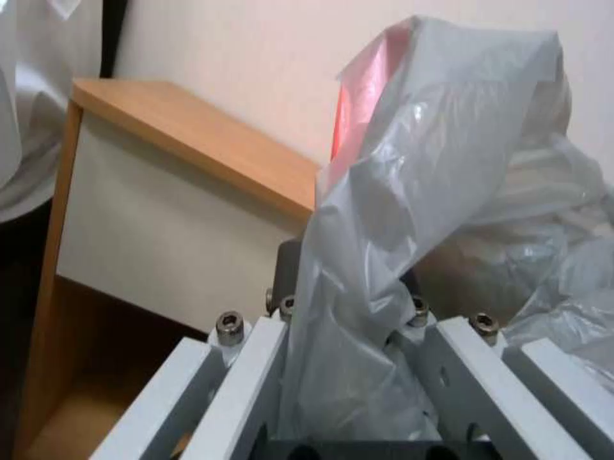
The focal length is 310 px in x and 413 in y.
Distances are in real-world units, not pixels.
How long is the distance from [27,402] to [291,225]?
364 millimetres

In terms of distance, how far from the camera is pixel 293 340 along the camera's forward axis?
0.091 meters

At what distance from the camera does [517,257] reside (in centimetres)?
12.5

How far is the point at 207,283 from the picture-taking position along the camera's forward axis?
0.345 metres

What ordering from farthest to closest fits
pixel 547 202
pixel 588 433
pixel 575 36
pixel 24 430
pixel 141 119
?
1. pixel 575 36
2. pixel 24 430
3. pixel 141 119
4. pixel 547 202
5. pixel 588 433

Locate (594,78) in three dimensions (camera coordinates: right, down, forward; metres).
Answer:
(0.634, -0.252, 0.685)

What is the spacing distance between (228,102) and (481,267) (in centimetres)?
55.7

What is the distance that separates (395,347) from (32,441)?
1.735 ft

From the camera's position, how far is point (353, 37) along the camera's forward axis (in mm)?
605

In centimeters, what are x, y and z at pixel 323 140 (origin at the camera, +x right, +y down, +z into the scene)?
(3.3, -13.7, 64.1)

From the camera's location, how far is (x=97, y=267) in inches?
12.82

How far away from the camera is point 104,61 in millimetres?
541

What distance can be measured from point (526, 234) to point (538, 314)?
0.080 feet

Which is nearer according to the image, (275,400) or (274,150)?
(275,400)

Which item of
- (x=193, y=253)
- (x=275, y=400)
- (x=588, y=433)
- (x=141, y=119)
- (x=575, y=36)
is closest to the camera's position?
(x=588, y=433)

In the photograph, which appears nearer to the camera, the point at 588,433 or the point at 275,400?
the point at 588,433

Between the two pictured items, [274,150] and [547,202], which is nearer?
[547,202]

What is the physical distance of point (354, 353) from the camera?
3.44 inches

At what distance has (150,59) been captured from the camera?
0.567 metres

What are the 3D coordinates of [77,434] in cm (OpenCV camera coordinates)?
(-32.4, 21.6, 43.5)

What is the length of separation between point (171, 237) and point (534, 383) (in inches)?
12.69

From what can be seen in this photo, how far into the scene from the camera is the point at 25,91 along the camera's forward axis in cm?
31.8

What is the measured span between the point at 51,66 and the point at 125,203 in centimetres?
17.6
